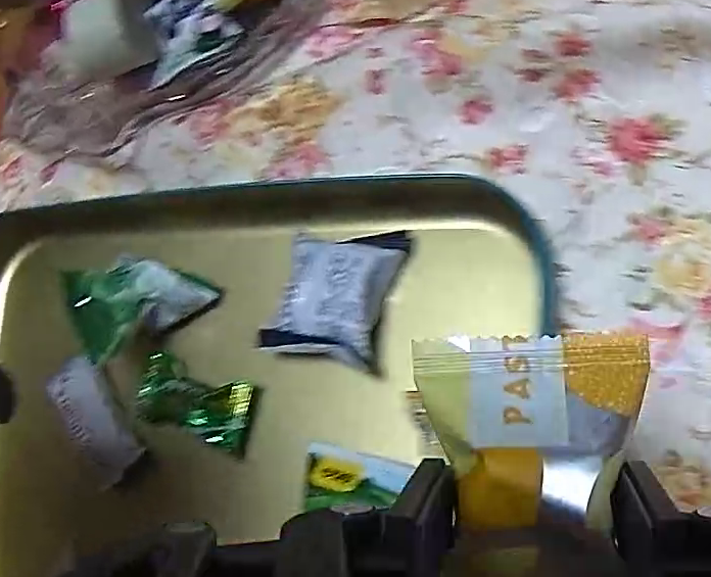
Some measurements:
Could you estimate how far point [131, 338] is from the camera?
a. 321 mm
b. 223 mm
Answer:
a. 321 mm
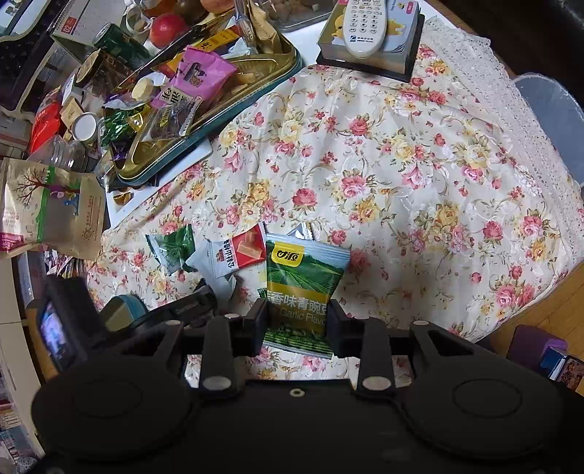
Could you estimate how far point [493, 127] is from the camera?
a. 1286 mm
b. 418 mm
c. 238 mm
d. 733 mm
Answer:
c. 238 mm
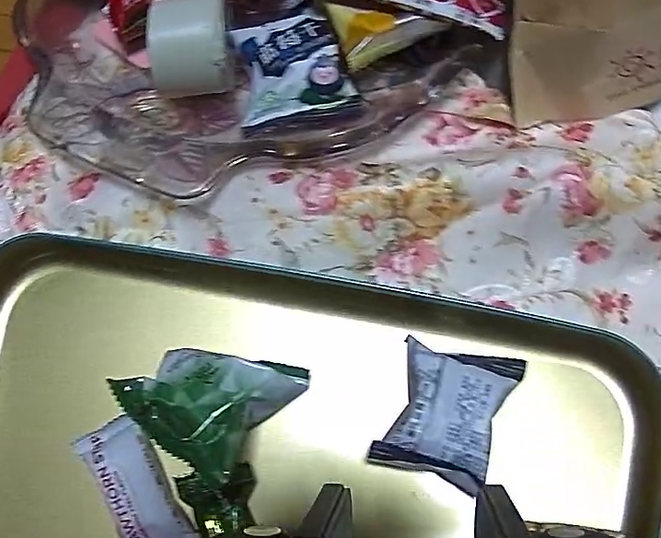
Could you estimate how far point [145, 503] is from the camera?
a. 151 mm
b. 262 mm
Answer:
b. 262 mm
